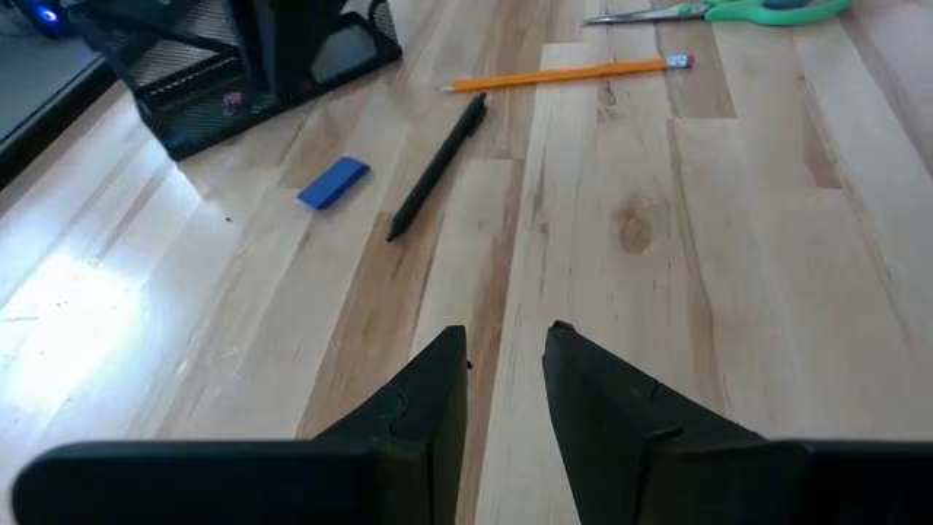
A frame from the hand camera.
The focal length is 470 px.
EE-frame delta to the long orange pencil ... right by 13.8 cm; up by 8.0 cm; forward by 27.0 cm
the small blue eraser ahead of fingertips along the approach axis ... 20.3 cm
horizontal and vertical TCP correction for the dark pen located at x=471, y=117 ... left by 1.0 cm; up by 4.1 cm
the small blue eraser side-to-side offset relative to the gripper ... left by 10.8 cm
fingertips to the dark pen along approach axis ... 24.7 cm
